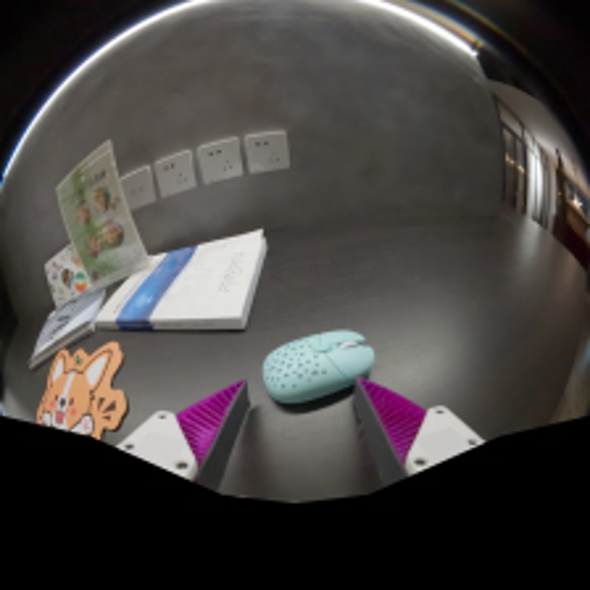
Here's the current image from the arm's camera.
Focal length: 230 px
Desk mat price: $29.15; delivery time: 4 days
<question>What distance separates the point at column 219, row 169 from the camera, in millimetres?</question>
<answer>416 mm.</answer>
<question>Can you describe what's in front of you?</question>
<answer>I see a dark table against a grey wall with power sockets, and a light teal computer mouse just ahead of my gripper. To the left are a white book with a blue band, a greenish card standing up, and an orange cartoon dog cutout.</answer>
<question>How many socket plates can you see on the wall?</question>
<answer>There are four socket plates on the wall.</answer>
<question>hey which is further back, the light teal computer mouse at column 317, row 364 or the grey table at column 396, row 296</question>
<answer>The grey table.</answer>
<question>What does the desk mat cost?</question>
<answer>The desk mat costs $29.15.</answer>
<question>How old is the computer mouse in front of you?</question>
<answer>I can't tell its age.</answer>
